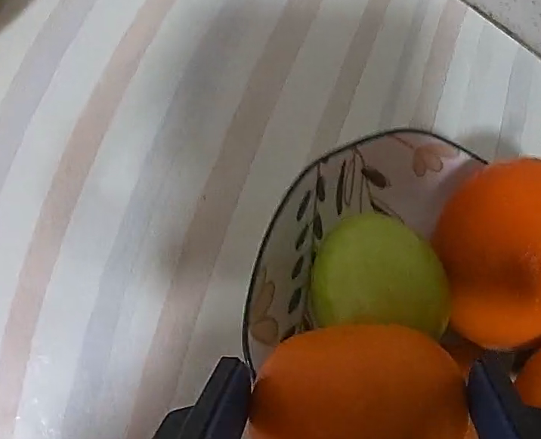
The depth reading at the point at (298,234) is 186 mm.
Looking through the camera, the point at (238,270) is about 198 mm away.
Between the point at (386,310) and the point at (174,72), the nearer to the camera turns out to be the point at (386,310).
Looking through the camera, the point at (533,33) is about 243 mm away.
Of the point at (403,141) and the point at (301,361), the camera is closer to the point at (301,361).
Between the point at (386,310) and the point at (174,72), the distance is 135 mm.
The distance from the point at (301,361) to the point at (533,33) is 259 mm.
